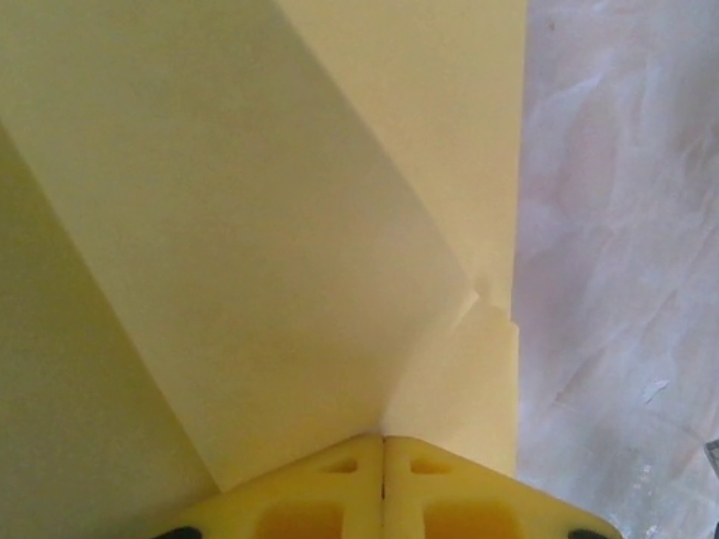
point [186, 197] compared to the worktop at [689, 184], nearer ... point [186, 197]
range to point [300, 359] (inches) ... 3.1
nearer to lens (point [591, 322] / point [528, 503]) ... point [528, 503]
the worktop at [689, 184] to point [101, 455] dist (inches) ... 5.6
direct distance point [109, 324]–point [591, 322] (inches) ... 4.1
distance from camera to point [101, 455] (inches) ... 2.6
point [134, 56] distance from lens (inches) ... 2.2
